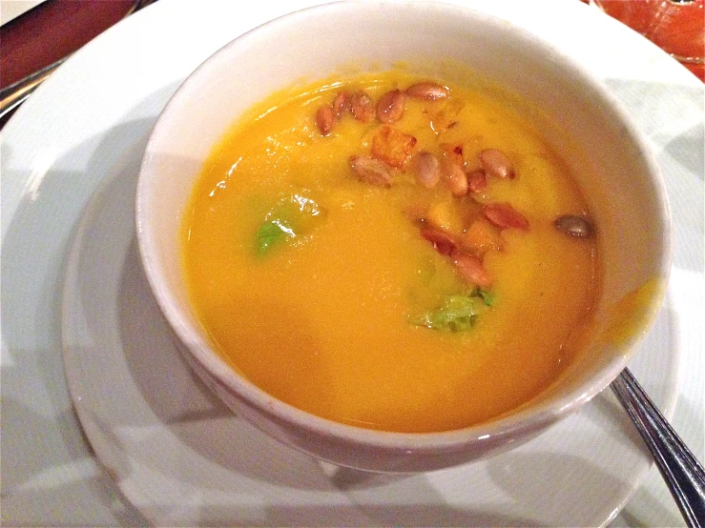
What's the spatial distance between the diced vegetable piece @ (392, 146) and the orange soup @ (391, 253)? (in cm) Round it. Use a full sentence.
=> The direct distance between the diced vegetable piece @ (392, 146) and the orange soup @ (391, 253) works out to 3cm.
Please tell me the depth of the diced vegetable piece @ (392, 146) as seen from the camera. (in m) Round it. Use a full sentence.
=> Along the camera's viewing axis, the diced vegetable piece @ (392, 146) is 0.25m out.
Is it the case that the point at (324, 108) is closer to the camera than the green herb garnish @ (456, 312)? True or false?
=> False.
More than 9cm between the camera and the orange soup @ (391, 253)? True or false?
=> True.
